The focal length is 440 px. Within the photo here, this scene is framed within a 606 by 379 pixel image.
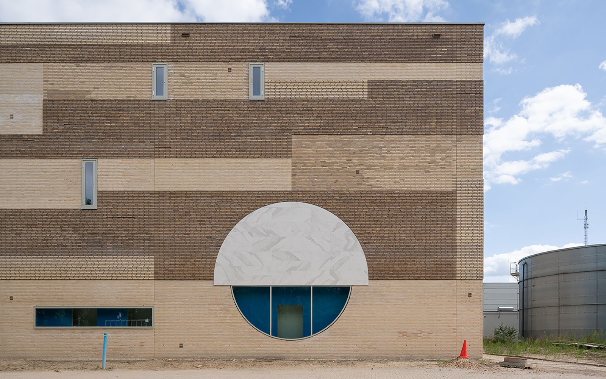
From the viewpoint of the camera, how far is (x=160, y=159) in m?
17.3

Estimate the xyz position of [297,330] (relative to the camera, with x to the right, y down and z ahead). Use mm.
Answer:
(-221, 5304, 16688)

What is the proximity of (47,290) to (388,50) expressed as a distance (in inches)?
636

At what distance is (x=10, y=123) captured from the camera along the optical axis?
1766 centimetres

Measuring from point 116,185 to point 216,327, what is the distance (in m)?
6.70

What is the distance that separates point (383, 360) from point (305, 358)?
2.89 m

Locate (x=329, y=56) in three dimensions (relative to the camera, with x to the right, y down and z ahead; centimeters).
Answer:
(106, -529, 1759)

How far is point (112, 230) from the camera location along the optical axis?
55.8 feet

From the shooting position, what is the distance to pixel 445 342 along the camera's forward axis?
16656 mm

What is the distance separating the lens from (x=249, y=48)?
17594mm

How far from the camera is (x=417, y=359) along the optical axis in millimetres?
16500

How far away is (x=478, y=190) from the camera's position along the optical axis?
680 inches

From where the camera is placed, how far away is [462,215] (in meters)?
17.2

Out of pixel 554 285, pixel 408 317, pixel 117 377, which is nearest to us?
pixel 117 377

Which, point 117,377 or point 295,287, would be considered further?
point 295,287

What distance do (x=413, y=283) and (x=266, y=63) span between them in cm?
1027

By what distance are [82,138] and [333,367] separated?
12927mm

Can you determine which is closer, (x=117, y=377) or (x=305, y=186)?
(x=117, y=377)

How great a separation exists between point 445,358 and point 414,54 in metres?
11.8

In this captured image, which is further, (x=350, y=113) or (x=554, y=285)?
(x=554, y=285)

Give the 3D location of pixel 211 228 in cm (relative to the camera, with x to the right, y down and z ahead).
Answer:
(-349, 150, 1698)

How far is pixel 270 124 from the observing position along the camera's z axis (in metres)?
17.3

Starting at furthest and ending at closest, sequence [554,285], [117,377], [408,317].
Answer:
1. [554,285]
2. [408,317]
3. [117,377]
